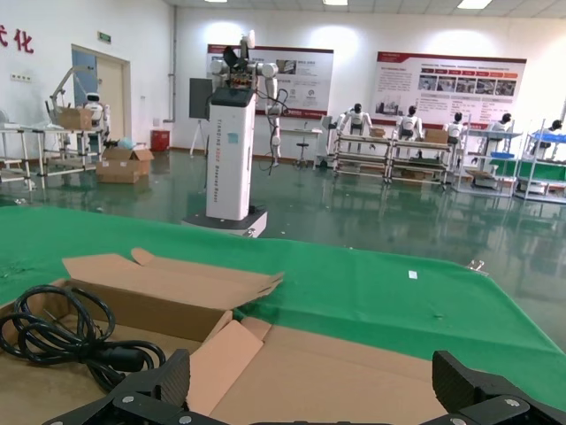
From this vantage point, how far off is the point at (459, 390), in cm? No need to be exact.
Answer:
13cm.
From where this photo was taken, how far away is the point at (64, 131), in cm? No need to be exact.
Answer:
432cm.
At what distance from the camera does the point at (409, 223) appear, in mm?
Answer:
3834mm.
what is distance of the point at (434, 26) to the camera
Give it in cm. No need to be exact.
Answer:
592cm.
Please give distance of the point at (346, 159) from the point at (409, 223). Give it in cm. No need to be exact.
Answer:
257cm.
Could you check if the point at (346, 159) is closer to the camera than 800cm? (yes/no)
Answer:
Yes.
